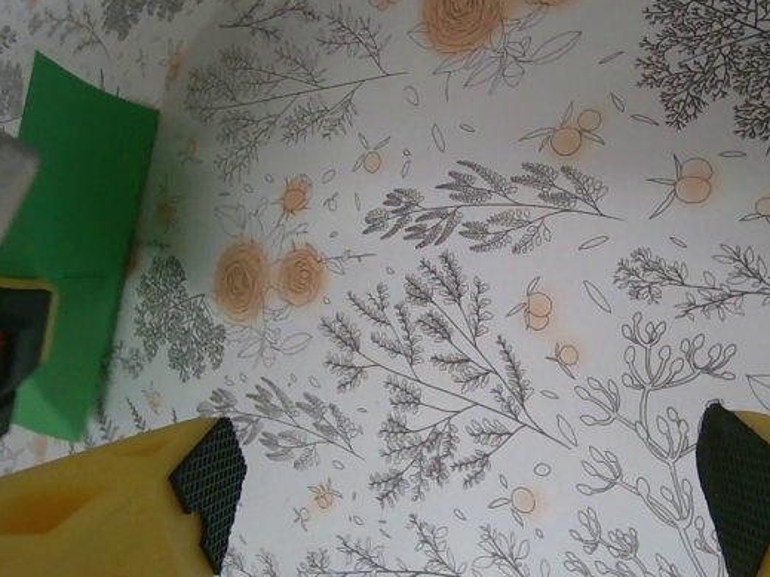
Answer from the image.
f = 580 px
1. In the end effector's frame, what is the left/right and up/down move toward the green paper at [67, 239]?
left 216 mm and down 69 mm
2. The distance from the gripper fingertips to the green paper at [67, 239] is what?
roughly 309 mm
